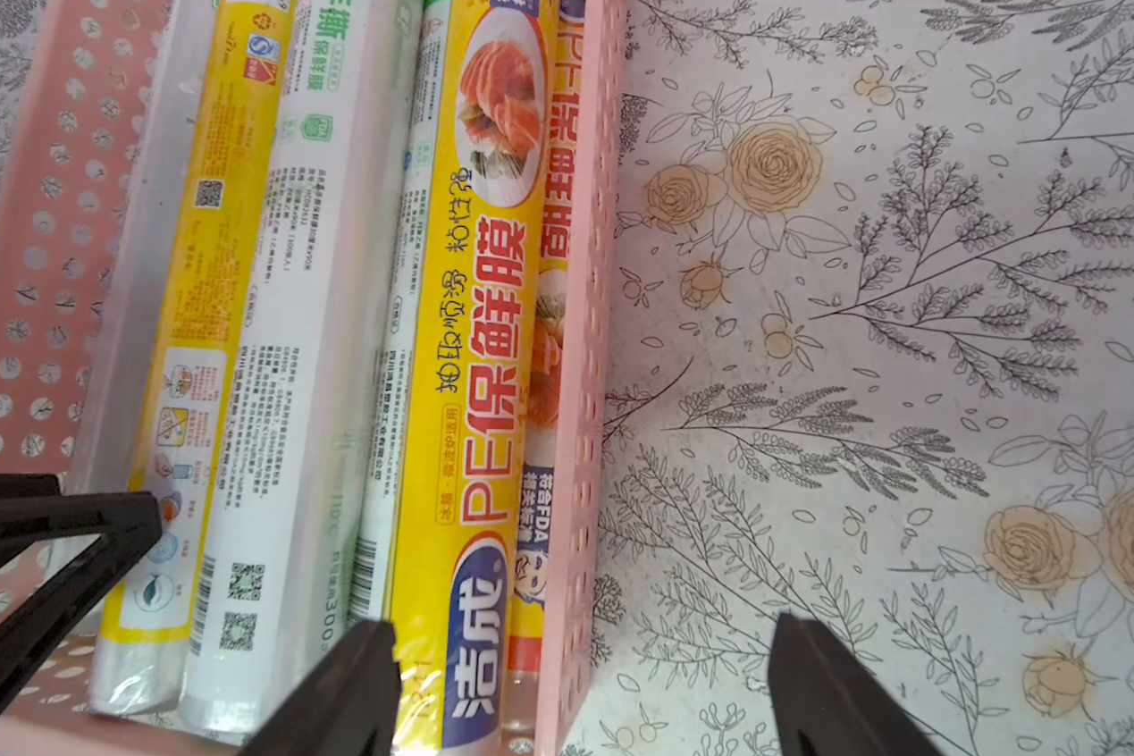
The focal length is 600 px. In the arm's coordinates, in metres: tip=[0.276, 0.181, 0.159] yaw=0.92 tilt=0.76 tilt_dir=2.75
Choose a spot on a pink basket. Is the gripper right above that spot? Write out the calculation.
Pink basket: pixel (30, 180)
Where the gripper would land: (672, 565)
Offset right in the picture ≈ -0.277 m
Offset up in the picture ≈ 0.149 m
Picture right, in the arm's axes = (cos(yaw), sin(yaw)) = (cos(0.92), sin(0.92)) = (0.606, 0.796)
Picture up, in the arm's axes = (-sin(yaw), cos(yaw)) = (-0.796, 0.606)
Move = offset right · picture right + offset up · picture up = -0.277 · (0.606, 0.796) + 0.149 · (-0.796, 0.606) = (-0.286, -0.130) m
New position = tip + move = (0.276, 0.181) + (-0.286, -0.130) = (-0.010, 0.051) m
Length of the move = √((-0.286)² + (-0.130)²) = 0.314 m
Lined up (within 0.02 m)? 0.314 ≥ 0.02, so no
